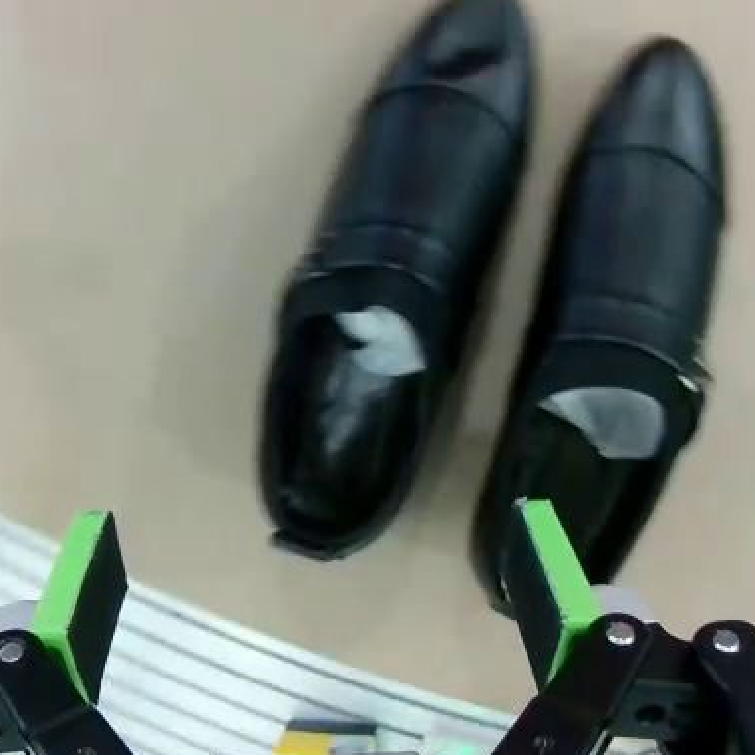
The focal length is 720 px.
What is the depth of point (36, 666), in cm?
8.4
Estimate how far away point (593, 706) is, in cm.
7.6
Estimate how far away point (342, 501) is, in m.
0.286
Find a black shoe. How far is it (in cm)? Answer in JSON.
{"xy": [380, 293], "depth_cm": 26.7}
